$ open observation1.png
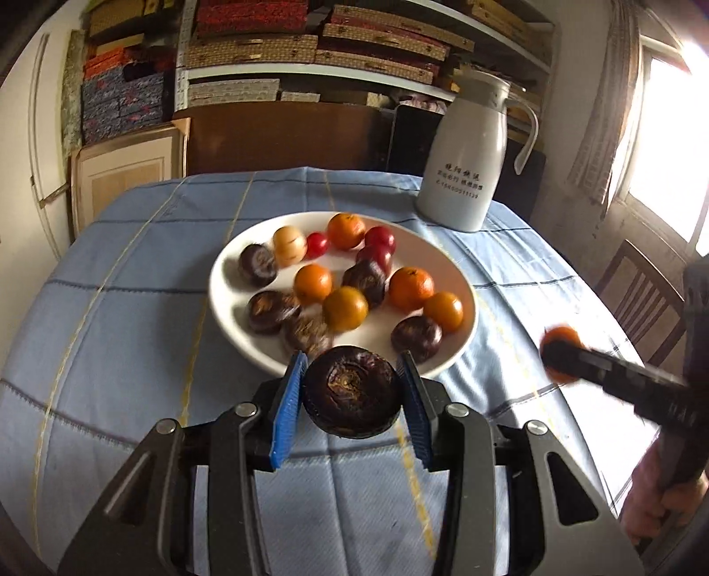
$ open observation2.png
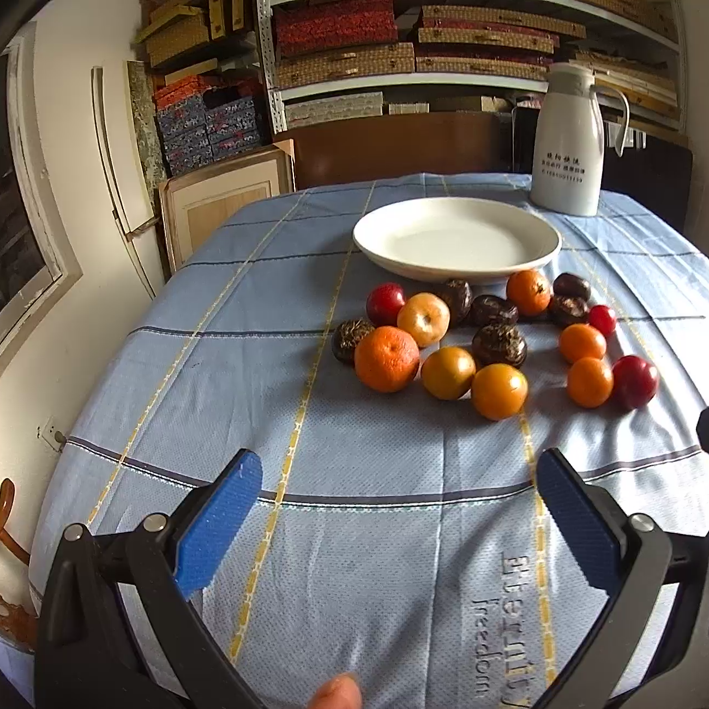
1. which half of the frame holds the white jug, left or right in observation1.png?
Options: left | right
right
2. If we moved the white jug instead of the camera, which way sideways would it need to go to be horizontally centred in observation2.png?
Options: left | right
left
